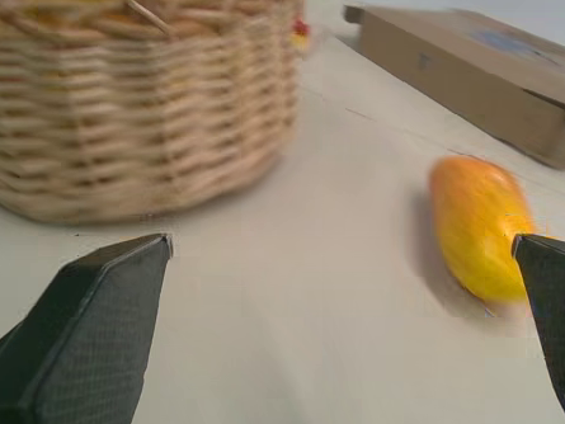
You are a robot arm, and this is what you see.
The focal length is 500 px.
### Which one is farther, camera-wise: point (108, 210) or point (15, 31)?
point (108, 210)

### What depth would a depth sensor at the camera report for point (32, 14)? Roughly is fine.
19 cm

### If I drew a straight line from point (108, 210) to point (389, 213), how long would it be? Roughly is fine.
15 cm

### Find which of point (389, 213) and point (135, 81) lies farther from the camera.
point (389, 213)

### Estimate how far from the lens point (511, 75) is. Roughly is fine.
39 cm

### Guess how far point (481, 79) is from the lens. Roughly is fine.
40 cm

